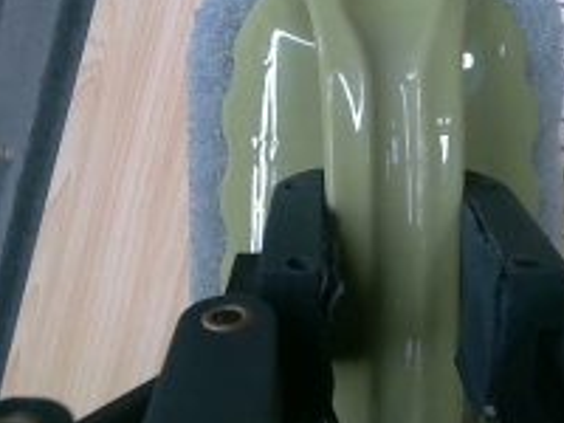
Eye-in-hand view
How far away does the spot at pixel x=421, y=128 sit from the point where this was shot, in cm? Digits only. 8.8
Pick the farther one: the spot at pixel x=224, y=184 or the spot at pixel x=119, y=320. spot at pixel x=119, y=320
State how much farther from the camera the spot at pixel x=29, y=173 is than the spot at pixel x=125, y=184. Use cm. Digits only. 106.1
Which of the spot at pixel x=218, y=376 and the spot at pixel x=325, y=190 is at the greater distance from the camera? spot at pixel x=325, y=190
Tell me how far it is between the spot at pixel x=218, y=376 and the spot at pixel x=224, y=184. Use cm. Digits only. 6.3
Say how far the spot at pixel x=325, y=190 is from the spot at pixel x=119, y=320. Use cm. Digits only. 35.7
